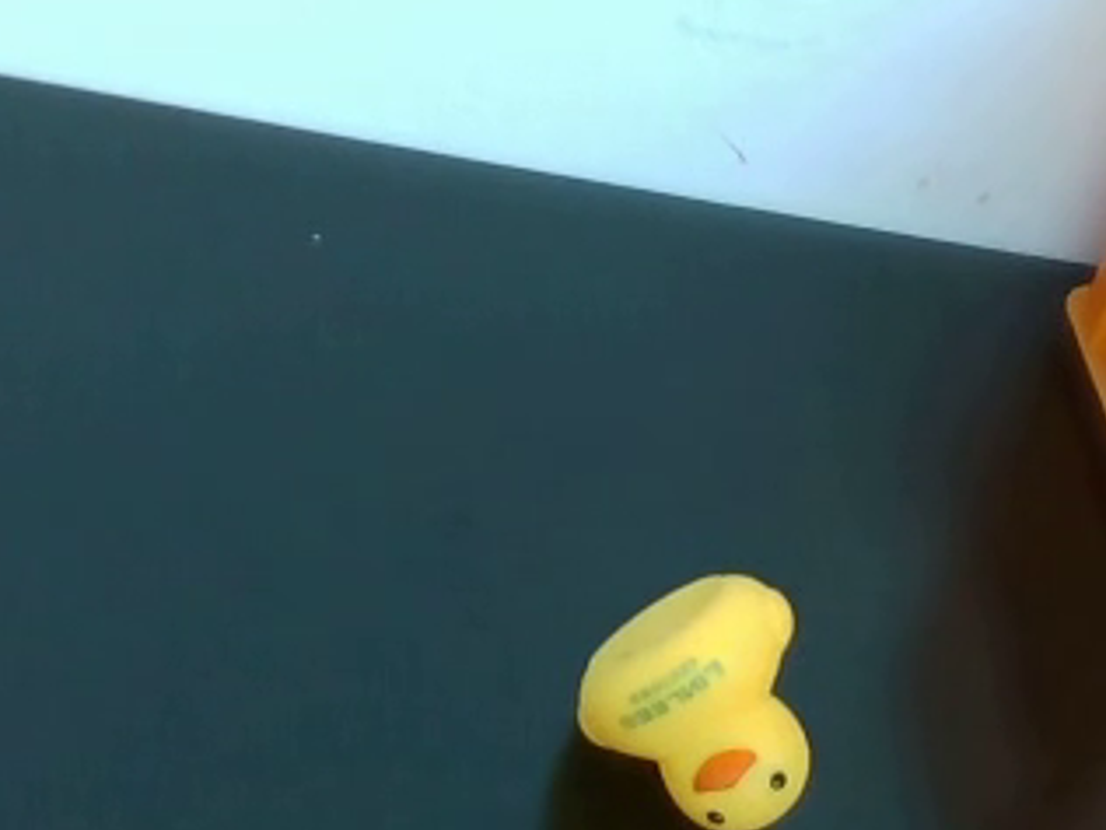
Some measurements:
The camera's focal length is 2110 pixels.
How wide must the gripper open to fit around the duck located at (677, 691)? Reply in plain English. The real width of the duck located at (677, 691) is roughly 4.9 cm.
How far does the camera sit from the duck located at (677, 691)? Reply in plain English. Relative to the camera, the duck located at (677, 691) sits at a depth of 42.2 cm.
